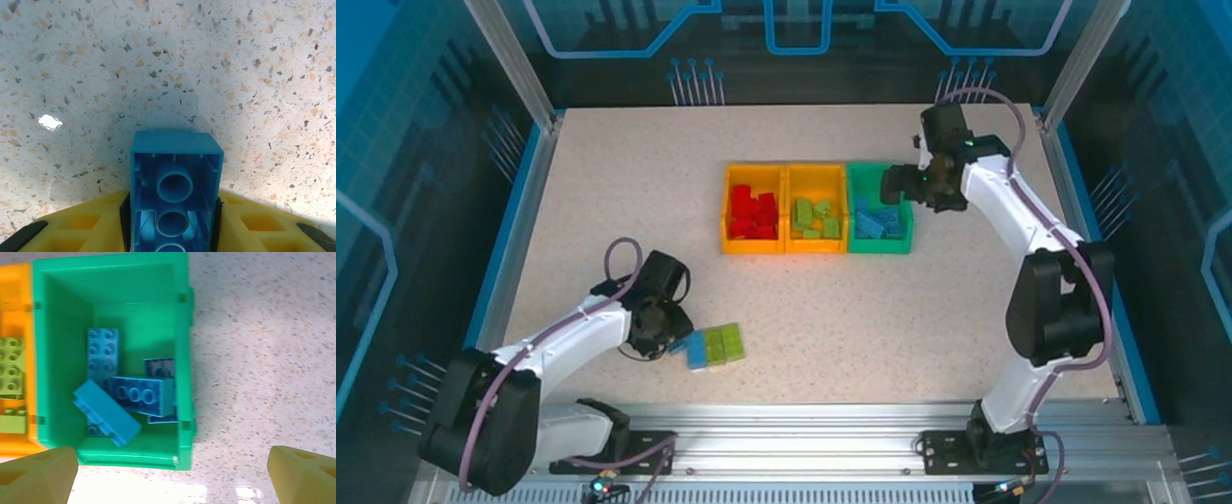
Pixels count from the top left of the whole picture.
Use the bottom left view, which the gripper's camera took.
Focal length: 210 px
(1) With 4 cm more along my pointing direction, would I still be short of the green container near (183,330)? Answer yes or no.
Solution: Yes.
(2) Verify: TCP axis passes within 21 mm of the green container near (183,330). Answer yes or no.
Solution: No.
